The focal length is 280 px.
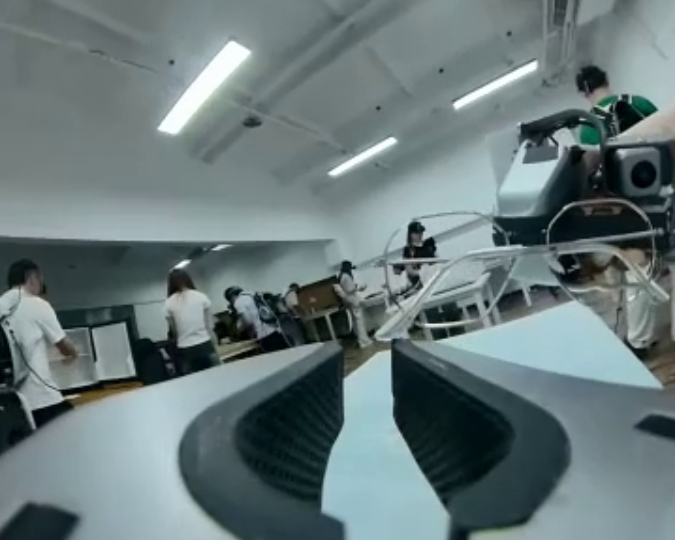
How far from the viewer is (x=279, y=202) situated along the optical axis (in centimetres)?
473.8

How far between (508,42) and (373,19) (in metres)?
2.104

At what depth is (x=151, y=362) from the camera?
255.7 cm

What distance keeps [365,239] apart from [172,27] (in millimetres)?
4389

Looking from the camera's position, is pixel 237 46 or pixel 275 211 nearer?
pixel 237 46

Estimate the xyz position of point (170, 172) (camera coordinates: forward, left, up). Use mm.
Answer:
(3291, 2200, 1171)

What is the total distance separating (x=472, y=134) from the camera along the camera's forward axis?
13.475 feet

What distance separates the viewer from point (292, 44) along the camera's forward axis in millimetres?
2383

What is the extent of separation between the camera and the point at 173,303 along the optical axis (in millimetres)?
2273

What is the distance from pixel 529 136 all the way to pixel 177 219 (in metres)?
3.861

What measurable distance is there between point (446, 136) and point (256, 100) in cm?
325.2

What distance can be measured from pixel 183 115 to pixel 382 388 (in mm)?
2522

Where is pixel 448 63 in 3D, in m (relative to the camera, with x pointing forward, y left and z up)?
(2.966, -1.476, 2.739)

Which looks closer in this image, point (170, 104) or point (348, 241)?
point (170, 104)

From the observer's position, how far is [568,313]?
733 millimetres

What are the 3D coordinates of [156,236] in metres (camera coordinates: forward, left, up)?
(3.100, 2.133, 0.319)

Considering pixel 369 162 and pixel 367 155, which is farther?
pixel 369 162

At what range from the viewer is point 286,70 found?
101.50 inches

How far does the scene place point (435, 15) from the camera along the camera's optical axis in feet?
7.177

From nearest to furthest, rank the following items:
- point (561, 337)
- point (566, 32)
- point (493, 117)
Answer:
point (561, 337) → point (566, 32) → point (493, 117)

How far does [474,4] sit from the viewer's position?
2.040m

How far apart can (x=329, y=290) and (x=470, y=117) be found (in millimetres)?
4056

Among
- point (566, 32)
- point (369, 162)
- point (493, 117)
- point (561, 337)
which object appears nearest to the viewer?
point (561, 337)
